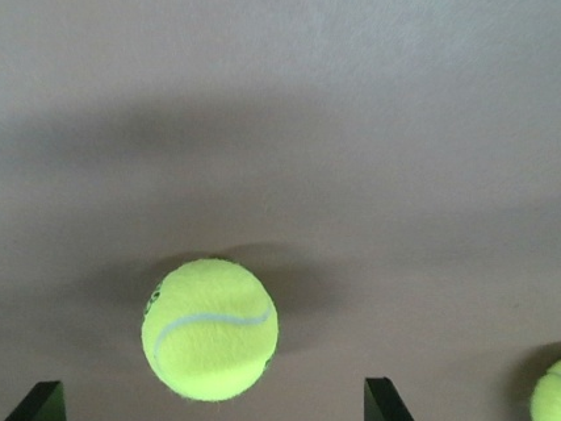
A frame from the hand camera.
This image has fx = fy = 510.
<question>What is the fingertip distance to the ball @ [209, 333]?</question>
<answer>From the end effector fingertips to the ball @ [209, 333] it is 6.6 centimetres.</answer>
